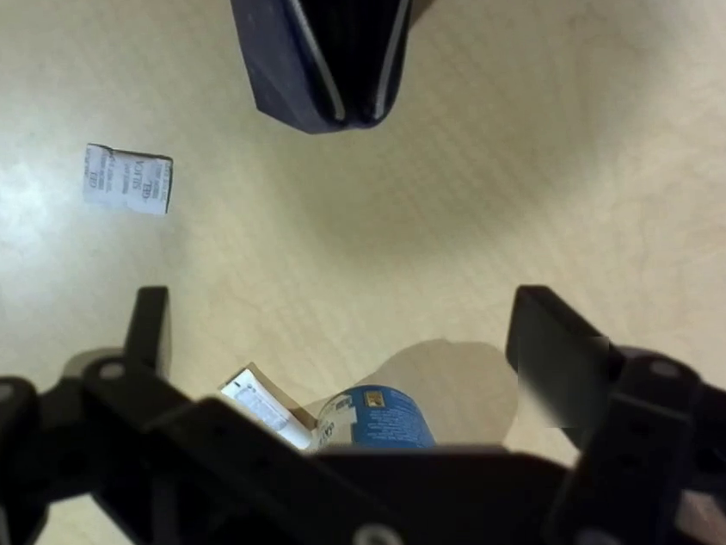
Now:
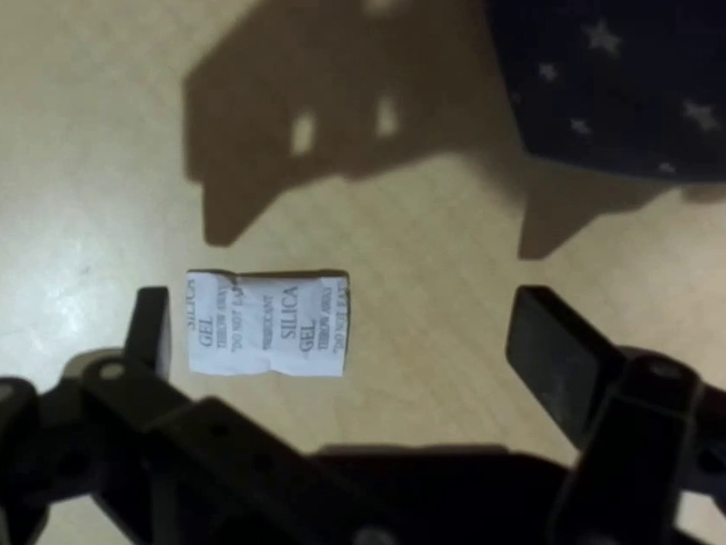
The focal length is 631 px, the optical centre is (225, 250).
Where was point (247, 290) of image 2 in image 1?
[117, 158]
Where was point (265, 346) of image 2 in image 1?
[123, 191]
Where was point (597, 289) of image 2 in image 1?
[298, 189]
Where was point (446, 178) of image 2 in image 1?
[225, 116]
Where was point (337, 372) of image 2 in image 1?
[162, 213]
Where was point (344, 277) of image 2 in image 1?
[169, 161]
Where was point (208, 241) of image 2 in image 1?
[101, 127]
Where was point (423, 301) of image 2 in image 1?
[210, 181]
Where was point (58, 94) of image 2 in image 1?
[29, 35]
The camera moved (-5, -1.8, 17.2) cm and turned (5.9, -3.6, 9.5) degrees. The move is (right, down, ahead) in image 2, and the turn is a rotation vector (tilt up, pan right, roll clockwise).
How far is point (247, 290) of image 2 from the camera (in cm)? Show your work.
In image 1: (117, 158)
Lens distortion: small
Without the rotation = (117, 158) rotated by (-5.9, 3.6, -9.5) degrees = (150, 239)
Disparity in x = 150 − 247 = -97 px
Pixels from centre = 150 − 225 = -75 px
Depth = (focal length × move right − pixels from centre × move ahead) ÷ disparity = (631 × (-5) − (-75) × 17.2) ÷ (-97) = (-3155 − (-1290)) ÷ (-97) = -1865 ÷ (-97) = 19.2 cm
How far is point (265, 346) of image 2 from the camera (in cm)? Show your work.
In image 1: (123, 191)
Lens distortion: small
Without the rotation = (123, 191) rotated by (-5.9, 3.6, -9.5) degrees = (161, 270)
Disparity in x = 161 − 265 = -104 px
Pixels from centre = 161 − 225 = -64 px
Depth = (focal length × move right − pixels from centre × move ahead) ÷ disparity = (631 × (-5) − (-64) × 17.2) ÷ (-104) = (-3155 − (-1100.8)) ÷ (-104) = -2054.2 ÷ (-104) = 19.8 cm
